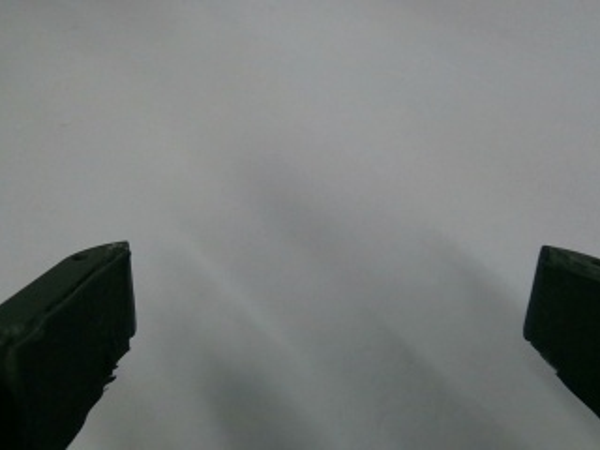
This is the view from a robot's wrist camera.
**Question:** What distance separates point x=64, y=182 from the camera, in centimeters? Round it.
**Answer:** I'd estimate 16 centimeters.

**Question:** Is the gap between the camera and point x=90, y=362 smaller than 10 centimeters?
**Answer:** Yes.

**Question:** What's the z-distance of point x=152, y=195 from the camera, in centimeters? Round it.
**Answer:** About 15 centimeters.

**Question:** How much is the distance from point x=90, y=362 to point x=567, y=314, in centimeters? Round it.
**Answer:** That's roughly 9 centimeters.

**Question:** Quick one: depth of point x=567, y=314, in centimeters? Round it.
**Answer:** Depth: 8 centimeters.

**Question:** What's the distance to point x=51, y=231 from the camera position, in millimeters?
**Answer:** 144 millimeters from the camera.

